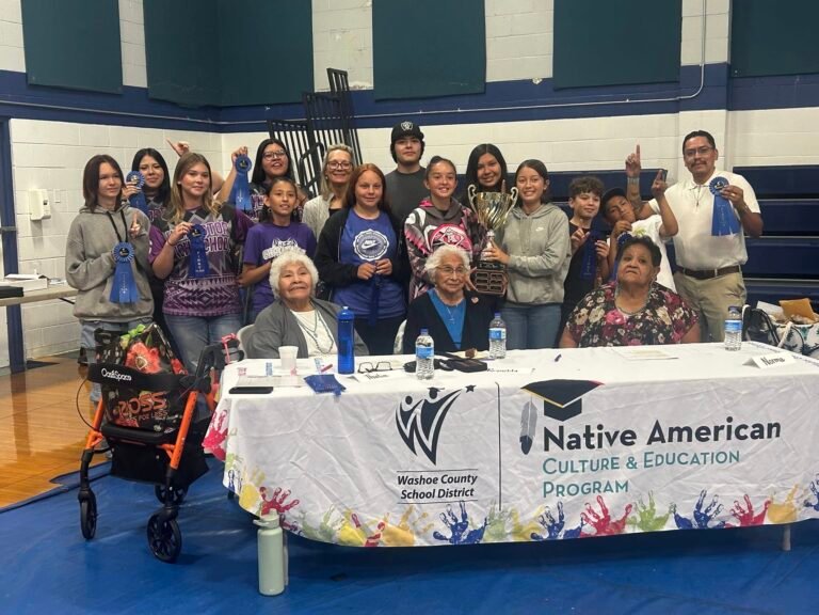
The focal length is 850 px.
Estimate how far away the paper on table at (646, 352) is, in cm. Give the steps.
Edge pixels: (619, 355), (677, 355)
True size ≈ 21.9 cm
Size in pixels = 677 − 619 = 58 px
Depth = focal length × true size ÷ size in pixels = 850 × 21.9 ÷ 58 = 320.9 cm
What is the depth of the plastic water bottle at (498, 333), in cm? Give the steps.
Edge pixels: (497, 312), (497, 358)
True size ≈ 17.3 cm
Size in pixels = 358 − 312 = 46 px
Depth = focal length × true size ÷ size in pixels = 850 × 17.3 ÷ 46 = 319.7 cm
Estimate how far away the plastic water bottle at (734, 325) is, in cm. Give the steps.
Edge pixels: (733, 305), (732, 350)
True size ≈ 17.4 cm
Size in pixels = √((733 − 732)² + (350 − 305)²) = 45 px
Depth = focal length × true size ÷ size in pixels = 850 × 17.4 ÷ 45 = 328.7 cm
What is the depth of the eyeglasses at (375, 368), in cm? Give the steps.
Edge pixels: (357, 368), (391, 365)
True size ≈ 12.4 cm
Size in pixels = √((391 − 357)² + (368 − 365)²) = 34 px
Depth = focal length × true size ÷ size in pixels = 850 × 12.4 ÷ 34 = 310.0 cm
